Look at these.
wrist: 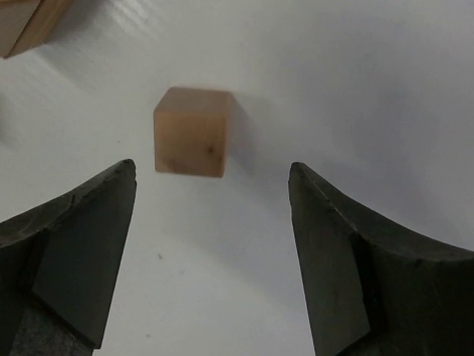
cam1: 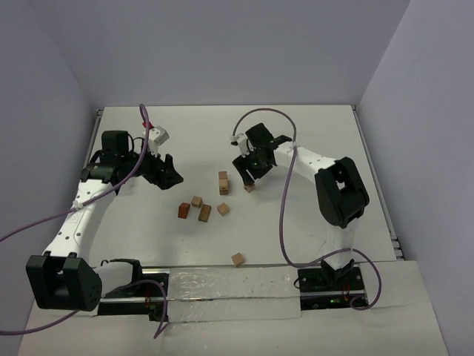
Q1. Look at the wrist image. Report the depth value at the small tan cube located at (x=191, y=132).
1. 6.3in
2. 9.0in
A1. 1

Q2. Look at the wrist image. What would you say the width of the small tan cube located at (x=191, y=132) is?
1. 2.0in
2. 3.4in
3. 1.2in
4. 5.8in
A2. 3

